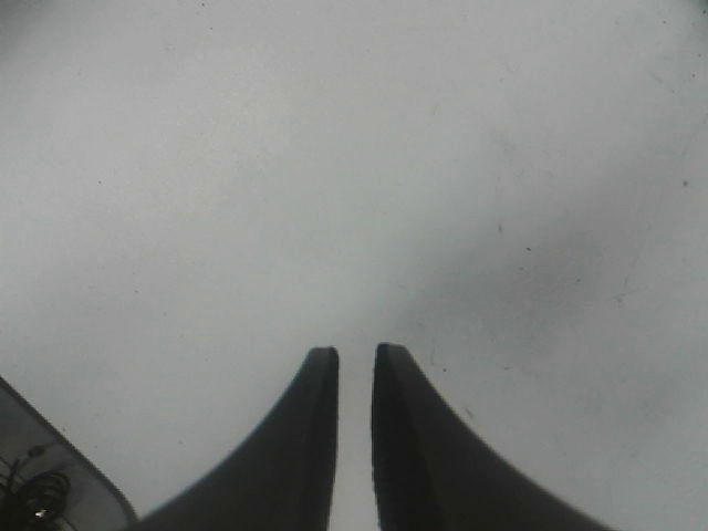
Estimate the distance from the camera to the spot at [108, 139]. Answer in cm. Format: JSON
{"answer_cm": 23.3}
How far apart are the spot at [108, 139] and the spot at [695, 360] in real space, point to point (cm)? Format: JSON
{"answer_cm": 26.7}
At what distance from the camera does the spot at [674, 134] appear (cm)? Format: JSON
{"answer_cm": 22.8}
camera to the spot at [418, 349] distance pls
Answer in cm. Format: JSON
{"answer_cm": 24.2}
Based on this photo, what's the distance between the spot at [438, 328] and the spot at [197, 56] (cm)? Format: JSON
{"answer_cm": 15.2}
